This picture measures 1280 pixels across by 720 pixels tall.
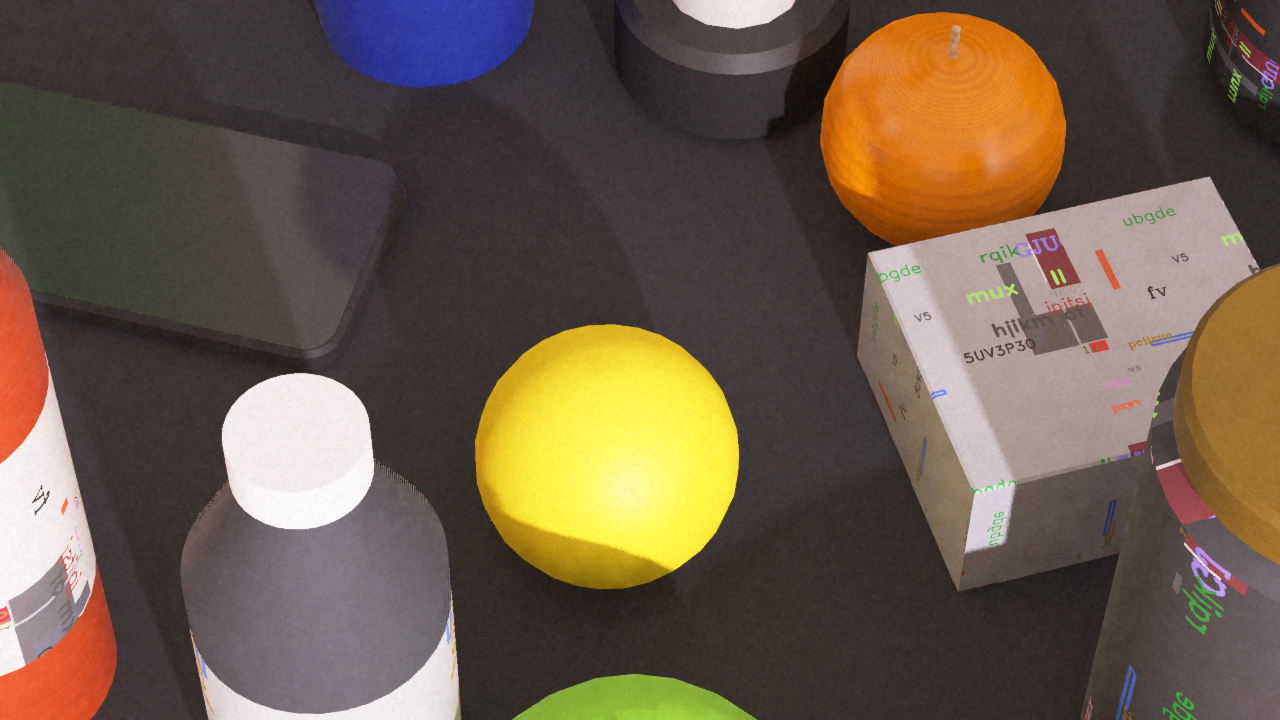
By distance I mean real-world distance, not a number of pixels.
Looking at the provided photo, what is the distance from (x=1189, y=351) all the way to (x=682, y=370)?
15.0cm

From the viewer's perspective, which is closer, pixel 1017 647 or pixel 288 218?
pixel 1017 647

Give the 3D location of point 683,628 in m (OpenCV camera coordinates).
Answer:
(0.011, 0.069, 0.759)

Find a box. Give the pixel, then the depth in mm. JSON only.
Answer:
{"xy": [1040, 367], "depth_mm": 753}

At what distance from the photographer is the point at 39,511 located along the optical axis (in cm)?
67.1

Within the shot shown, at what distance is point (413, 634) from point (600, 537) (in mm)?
101

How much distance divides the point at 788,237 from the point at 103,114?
0.656ft

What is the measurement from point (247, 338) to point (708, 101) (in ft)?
0.486

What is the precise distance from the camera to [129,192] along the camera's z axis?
836 mm

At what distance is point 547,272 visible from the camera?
83.0 cm

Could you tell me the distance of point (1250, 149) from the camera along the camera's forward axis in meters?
0.860

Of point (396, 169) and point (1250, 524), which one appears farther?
point (396, 169)

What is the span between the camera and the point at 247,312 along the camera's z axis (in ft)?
2.658

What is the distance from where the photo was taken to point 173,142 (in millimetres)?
848

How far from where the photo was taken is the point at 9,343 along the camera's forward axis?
63.3 centimetres

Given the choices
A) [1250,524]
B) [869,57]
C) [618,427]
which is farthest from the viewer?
[869,57]

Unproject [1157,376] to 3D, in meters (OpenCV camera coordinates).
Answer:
(0.131, 0.004, 0.752)

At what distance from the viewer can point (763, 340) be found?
0.816 meters
